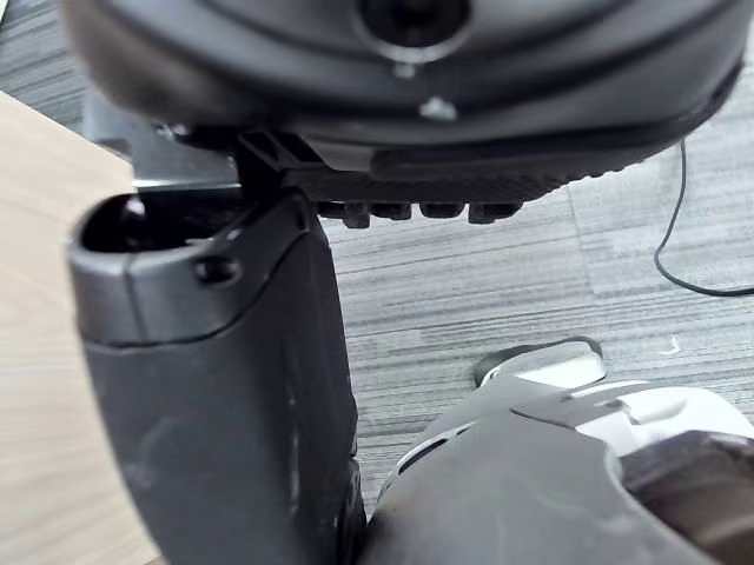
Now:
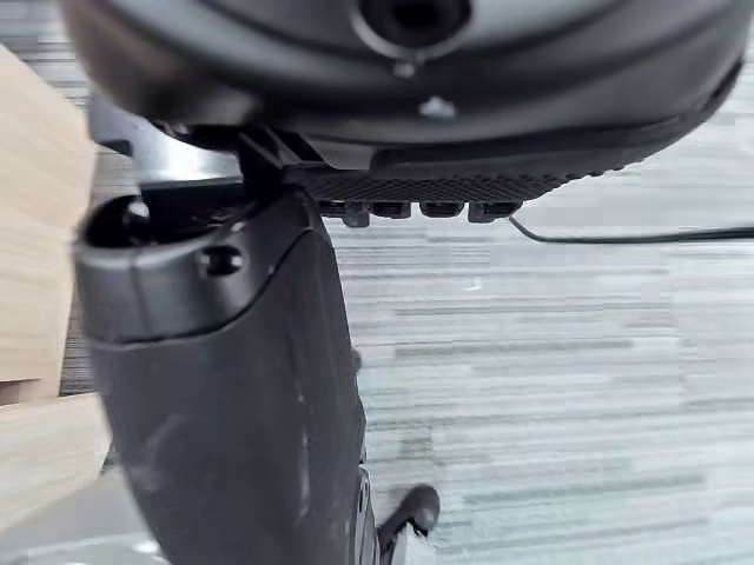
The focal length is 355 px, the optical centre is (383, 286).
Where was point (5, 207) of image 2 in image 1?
hidden
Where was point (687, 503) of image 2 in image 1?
out of view
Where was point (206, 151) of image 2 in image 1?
moved
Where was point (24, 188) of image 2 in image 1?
hidden
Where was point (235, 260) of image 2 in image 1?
moved
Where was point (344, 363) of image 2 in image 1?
on the gripper
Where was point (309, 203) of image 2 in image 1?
on the gripper
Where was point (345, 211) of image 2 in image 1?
on the gripper
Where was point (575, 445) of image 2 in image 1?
out of view
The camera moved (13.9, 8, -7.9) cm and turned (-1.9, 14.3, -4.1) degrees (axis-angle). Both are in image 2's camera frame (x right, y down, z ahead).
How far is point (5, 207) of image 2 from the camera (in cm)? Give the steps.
Same point in image 1: hidden, so can't triangulate
Depth by eye ~ 56.0 cm
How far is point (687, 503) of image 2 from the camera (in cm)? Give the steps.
Same point in image 1: out of view, so can't triangulate
Depth by eye ~ 66.3 cm
